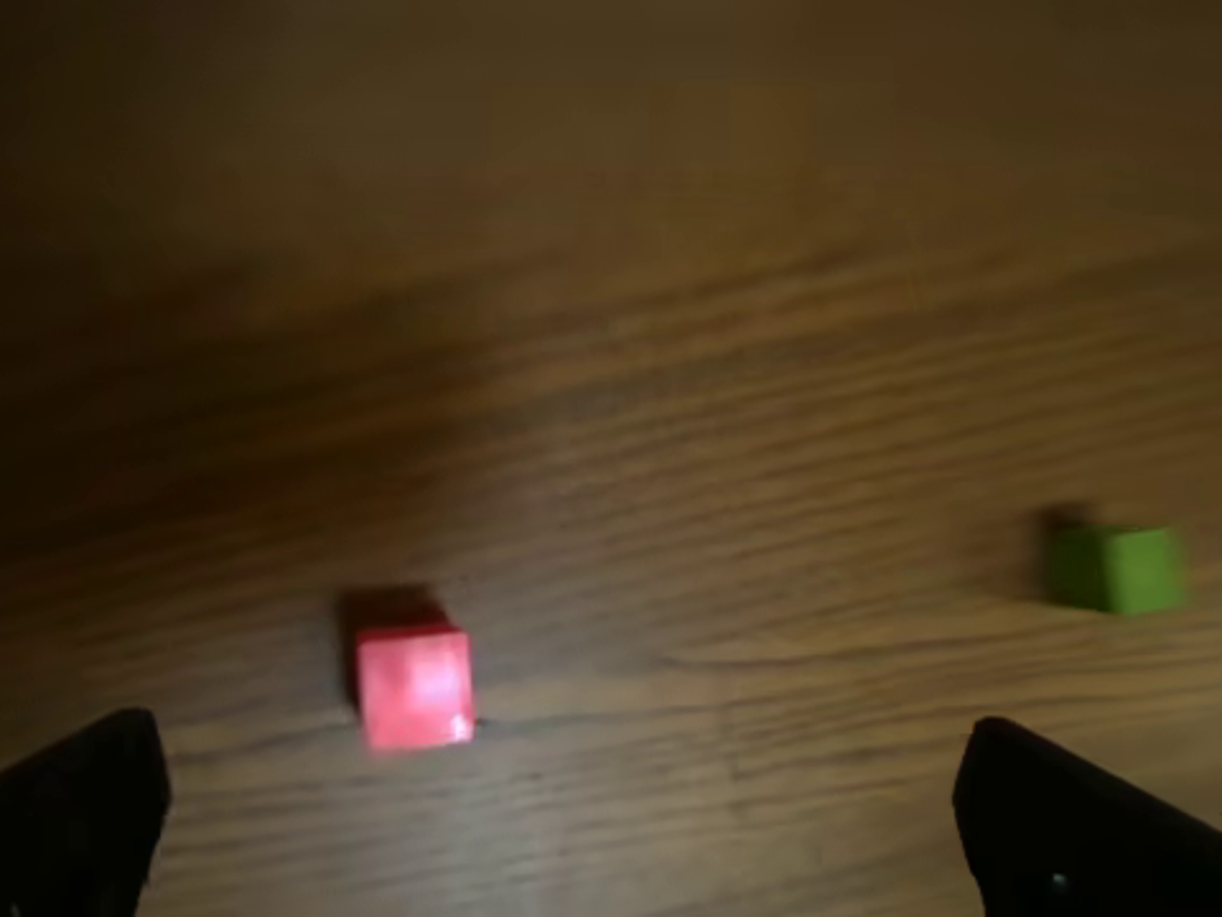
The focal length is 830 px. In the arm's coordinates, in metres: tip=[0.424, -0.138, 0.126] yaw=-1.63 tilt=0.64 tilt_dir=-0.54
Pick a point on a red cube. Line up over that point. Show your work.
Red cube: pixel (411, 658)
Going straight down, the gripper lands at: (429, 645)
Gap right in the image ≈ -0.004 m
Gap up in the image ≈ -0.003 m
Image right, in the arm's axes = (cos(yaw), sin(yaw)) = (cos(-1.63), sin(-1.63)) = (-0.059, -0.998)
Image up, in the arm's axes = (-sin(yaw), cos(yaw)) = (0.998, -0.059)
Move = gap right × image right + gap up × image up = -0.004 × (-0.059, -0.998) + (-0.003) × (0.998, -0.059) = (-0.003, 0.004) m
Goal = tip + move = (0.424, -0.138) + (-0.003, 0.004) = (0.421, -0.134) m
Distance to move = √((-0.003)² + 0.004²) = 0.005 m
Already lined up (within 0.02 m)? 0.005 < 0.02, so yes
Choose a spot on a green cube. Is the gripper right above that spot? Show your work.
Green cube: pixel (1113, 564)
Going straight down, the gripper lands at: (429, 645)
Gap right in the image ≈ 0.219 m
Gap up in the image ≈ 0.022 m
Image right, in the arm's axes = (cos(yaw), sin(yaw)) = (cos(-1.63), sin(-1.63)) = (-0.059, -0.998)
Image up, in the arm's axes = (-sin(yaw), cos(yaw)) = (0.998, -0.059)
Move = gap right × image right + gap up × image up = 0.219 × (-0.059, -0.998) + 0.022 × (0.998, -0.059) = (0.009, -0.220) m
Goal = tip + move = (0.424, -0.138) + (0.009, -0.220) = (0.433, -0.358) m
Distance to move = √(0.009² + (-0.220)²) = 0.220 m
Lined up (within 0.02 m)? 0.220 ≥ 0.02, so no
